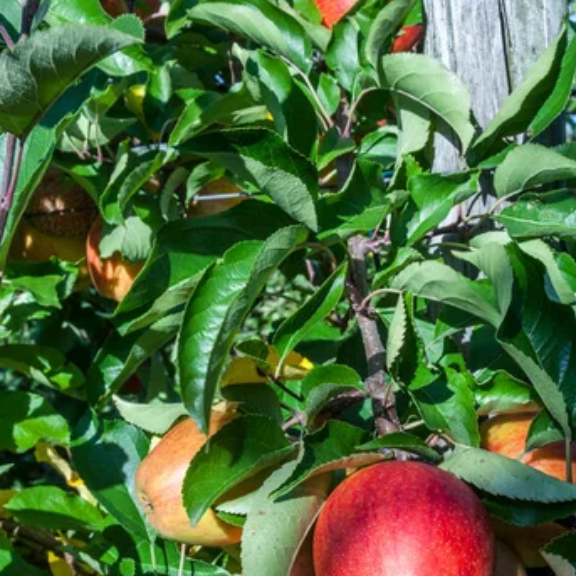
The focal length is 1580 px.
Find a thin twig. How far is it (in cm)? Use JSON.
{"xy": [370, 340], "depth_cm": 74.2}
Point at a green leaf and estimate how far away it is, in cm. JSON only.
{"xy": [224, 314], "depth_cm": 67.8}
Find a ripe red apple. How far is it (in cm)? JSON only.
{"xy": [407, 556], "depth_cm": 64.8}
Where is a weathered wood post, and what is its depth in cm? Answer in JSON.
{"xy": [494, 57], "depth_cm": 79.2}
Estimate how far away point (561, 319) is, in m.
0.69
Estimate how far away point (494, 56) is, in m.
0.79
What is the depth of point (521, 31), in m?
0.79
